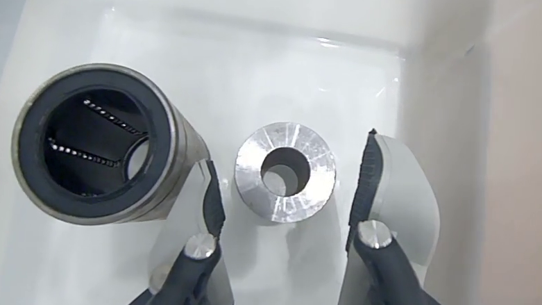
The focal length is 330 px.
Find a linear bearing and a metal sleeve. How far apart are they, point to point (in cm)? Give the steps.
Linear bearing: pixel (99, 146), depth ≈ 13.7 cm
Metal sleeve: pixel (315, 171), depth ≈ 12.6 cm
Difference in the image plane ≈ 9.0 cm
Depth difference = 13.7 − 12.6 = 1.1 cm
Total distance = √(difference in the image plane² + depth difference²) = √(9.0² + 1.1²) = 9.1 cm
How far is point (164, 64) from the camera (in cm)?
18.0
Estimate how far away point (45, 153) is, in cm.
10.4
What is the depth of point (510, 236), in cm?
9.9
